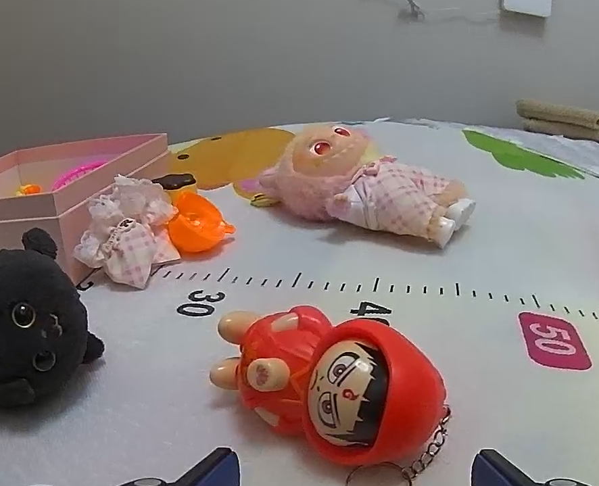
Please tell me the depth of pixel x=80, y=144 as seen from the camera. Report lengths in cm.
48.4
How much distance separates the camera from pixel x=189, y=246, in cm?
35.1
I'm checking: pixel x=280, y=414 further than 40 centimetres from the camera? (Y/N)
N.
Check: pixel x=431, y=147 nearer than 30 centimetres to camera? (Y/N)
N.
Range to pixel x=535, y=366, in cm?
21.8
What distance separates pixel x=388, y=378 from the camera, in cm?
15.3
